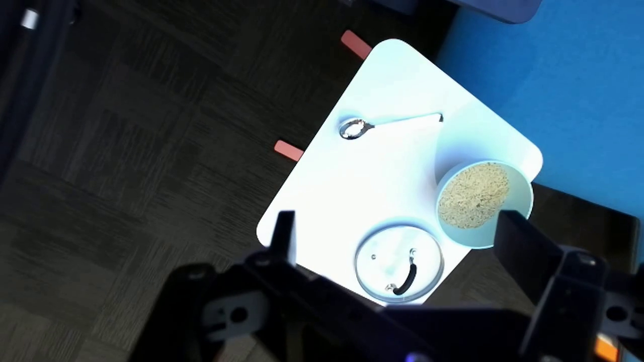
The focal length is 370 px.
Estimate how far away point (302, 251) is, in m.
0.676
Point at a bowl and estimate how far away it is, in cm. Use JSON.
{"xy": [475, 238], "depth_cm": 62.8}
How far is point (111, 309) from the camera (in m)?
1.421
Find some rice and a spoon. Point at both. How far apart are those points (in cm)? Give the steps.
Rice: at (475, 192), depth ≈ 62.9 cm
Spoon: at (354, 127), depth ≈ 58.5 cm
Difference across the image ≈ 23.4 cm
Depth difference = 62.9 − 58.5 = 4.4 cm
Distance = √(difference across the image² + depth difference²) = √(23.4² + 4.4²) = 23.8 cm
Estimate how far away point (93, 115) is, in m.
1.183
